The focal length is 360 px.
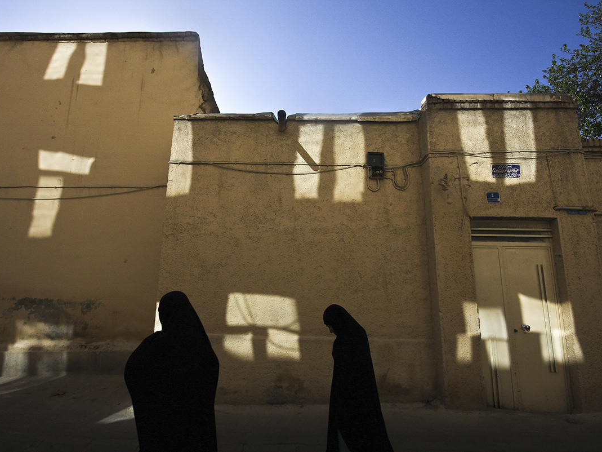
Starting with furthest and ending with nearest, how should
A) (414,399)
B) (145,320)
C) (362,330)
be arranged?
(145,320)
(414,399)
(362,330)

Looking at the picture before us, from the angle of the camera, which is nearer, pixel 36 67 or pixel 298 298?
pixel 298 298

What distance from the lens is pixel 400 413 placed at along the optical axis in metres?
4.45

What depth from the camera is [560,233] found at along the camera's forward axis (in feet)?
16.1

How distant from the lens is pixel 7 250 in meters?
6.52

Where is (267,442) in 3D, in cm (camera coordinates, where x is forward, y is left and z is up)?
(368, 35, -224)

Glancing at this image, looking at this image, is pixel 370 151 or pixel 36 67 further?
pixel 36 67

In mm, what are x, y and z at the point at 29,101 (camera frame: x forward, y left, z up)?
(7141, 5539, 2544)

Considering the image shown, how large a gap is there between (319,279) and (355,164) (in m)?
1.83

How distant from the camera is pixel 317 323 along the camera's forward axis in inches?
194

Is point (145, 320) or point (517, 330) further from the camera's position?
point (145, 320)

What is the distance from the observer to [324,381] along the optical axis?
15.6 feet

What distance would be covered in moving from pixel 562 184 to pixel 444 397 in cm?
338

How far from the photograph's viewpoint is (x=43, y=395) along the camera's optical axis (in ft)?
16.3

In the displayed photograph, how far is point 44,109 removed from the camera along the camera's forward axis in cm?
710

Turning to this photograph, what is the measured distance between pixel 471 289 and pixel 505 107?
9.01 feet

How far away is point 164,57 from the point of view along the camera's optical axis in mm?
7460

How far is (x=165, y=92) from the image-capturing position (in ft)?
23.9

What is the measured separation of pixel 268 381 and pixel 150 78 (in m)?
6.37

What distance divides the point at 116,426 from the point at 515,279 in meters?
5.38

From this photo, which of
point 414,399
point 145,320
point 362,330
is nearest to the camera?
point 362,330

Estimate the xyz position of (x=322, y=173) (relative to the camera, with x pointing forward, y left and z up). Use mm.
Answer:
(5402, -323, 800)

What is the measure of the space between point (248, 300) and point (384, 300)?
6.27ft
